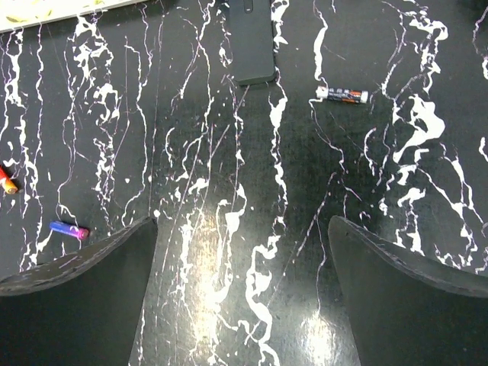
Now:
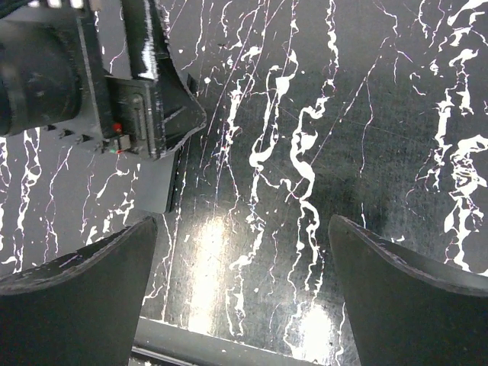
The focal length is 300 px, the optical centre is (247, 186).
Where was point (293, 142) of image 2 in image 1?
[247, 282]
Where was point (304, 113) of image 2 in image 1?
[257, 252]
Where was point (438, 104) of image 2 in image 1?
hidden
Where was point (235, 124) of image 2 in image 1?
[188, 261]
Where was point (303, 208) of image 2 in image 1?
[262, 352]
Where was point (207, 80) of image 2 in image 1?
[156, 213]
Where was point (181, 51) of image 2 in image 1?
[127, 180]
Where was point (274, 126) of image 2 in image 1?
[228, 265]
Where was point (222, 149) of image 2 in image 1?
[178, 287]
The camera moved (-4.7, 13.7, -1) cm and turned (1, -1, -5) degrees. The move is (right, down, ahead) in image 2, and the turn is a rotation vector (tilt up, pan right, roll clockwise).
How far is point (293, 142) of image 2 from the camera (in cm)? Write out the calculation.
Same point in image 1: (247, 282)
Lens distortion: small
With the camera's turn undone = (247, 282) rotated by (-1, 1, 5) degrees = (244, 288)
Shift in y = 288 − 142 = 146 px
Pixels from centre = 288 − 186 = 102 px
Depth = (focal length × move down − pixels from centre × move ahead) ÷ shift = (300 × 13.7 − 102 × (-1)) ÷ 146 = (4110 − (-102)) ÷ 146 = 4212 ÷ 146 = 28.8 cm
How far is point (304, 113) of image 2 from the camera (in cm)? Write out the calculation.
Same point in image 1: (257, 252)
Lens distortion: small
With the camera's turn undone = (257, 252) rotated by (-1, 1, 5) degrees = (256, 258)
Shift in y = 258 − 113 = 145 px
Pixels from centre = 258 − 186 = 72 px
Depth = (focal length × move down − pixels from centre × move ahead) ÷ shift = (300 × 13.7 − 72 × (-1)) ÷ 145 = (4110 − (-72)) ÷ 145 = 4182 ÷ 145 = 28.8 cm
